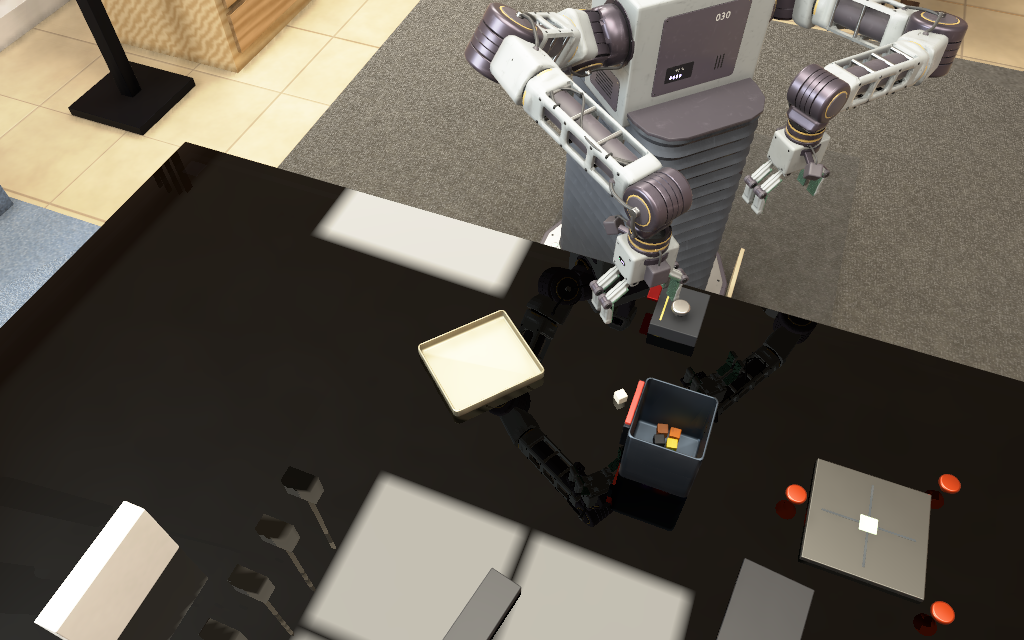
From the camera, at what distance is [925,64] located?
4.477 feet

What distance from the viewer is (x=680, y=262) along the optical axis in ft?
6.648

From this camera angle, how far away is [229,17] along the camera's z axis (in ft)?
10.538

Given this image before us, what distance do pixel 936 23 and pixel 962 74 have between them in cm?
233.4

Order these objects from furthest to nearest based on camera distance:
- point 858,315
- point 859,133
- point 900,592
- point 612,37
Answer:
1. point 859,133
2. point 858,315
3. point 612,37
4. point 900,592

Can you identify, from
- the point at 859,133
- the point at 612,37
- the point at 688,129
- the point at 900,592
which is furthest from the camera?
the point at 859,133

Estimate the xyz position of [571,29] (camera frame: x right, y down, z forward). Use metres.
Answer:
(0.110, -0.538, 1.431)

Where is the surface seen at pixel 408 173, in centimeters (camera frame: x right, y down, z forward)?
(-39.9, -56.4, 297.5)

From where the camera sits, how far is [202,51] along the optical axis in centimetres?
336.9

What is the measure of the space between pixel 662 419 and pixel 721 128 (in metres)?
0.657

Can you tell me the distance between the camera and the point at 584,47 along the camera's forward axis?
58.11 inches

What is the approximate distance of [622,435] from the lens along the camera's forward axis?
132.8cm

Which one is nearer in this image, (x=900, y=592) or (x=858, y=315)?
(x=900, y=592)

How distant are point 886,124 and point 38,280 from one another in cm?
307.3

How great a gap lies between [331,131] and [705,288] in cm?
170.8

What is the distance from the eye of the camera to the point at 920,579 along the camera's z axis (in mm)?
1289

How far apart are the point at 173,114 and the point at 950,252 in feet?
10.047

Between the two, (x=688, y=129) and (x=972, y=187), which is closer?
(x=688, y=129)

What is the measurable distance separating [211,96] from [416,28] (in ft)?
3.180

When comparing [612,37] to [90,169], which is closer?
[612,37]

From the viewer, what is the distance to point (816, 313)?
8.375 ft

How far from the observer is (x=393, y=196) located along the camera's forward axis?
2.898 m

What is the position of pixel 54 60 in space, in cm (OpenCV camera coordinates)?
(-204.4, -115.9, 344.9)
